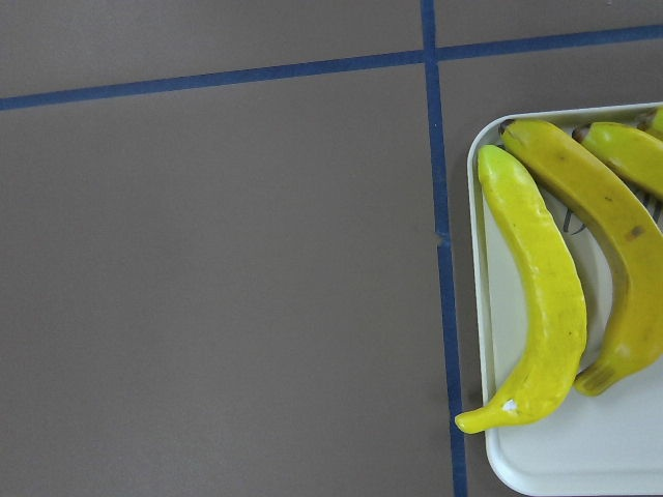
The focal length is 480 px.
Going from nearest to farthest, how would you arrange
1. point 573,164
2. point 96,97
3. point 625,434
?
point 573,164 < point 625,434 < point 96,97

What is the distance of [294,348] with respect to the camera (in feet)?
1.205

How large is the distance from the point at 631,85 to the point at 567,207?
97 mm

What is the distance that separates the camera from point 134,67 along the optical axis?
1.261ft

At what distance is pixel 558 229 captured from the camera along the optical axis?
1.132 ft

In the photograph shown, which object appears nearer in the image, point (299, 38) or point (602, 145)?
point (602, 145)

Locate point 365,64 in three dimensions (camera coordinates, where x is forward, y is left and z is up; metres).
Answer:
(0.361, -0.025, 0.140)

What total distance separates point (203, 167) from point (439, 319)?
215mm

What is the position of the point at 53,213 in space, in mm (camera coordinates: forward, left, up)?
(393, 228, 31)

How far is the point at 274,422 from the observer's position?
1.210ft

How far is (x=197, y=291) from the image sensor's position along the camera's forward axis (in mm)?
377

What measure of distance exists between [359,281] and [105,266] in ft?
0.673

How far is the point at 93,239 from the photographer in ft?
1.276

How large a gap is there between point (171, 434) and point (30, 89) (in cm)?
30.4

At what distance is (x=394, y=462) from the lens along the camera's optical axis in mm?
358

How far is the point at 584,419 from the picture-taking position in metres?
0.340

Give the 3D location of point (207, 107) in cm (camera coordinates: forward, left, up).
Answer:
(37.7, 9.7, 11.3)

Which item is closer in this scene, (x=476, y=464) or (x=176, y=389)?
(x=476, y=464)

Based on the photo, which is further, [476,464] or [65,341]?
[65,341]

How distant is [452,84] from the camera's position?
354 mm

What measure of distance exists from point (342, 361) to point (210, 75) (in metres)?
0.244

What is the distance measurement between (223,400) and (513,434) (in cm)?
21.7

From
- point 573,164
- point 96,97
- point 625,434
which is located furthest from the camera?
point 96,97
